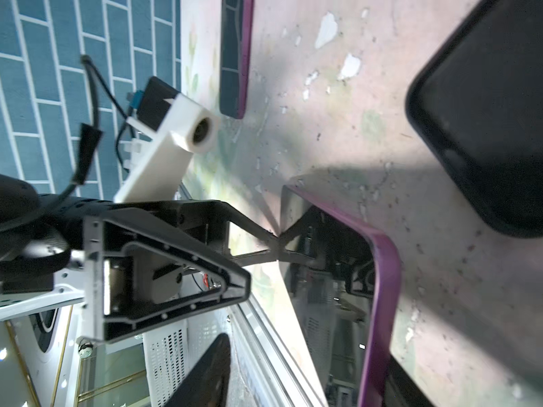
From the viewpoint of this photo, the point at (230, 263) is 12.2 centimeters away.
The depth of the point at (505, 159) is 7.7 centimeters.
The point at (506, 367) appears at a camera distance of 7.8 centimeters.
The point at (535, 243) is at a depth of 7.1 centimeters.
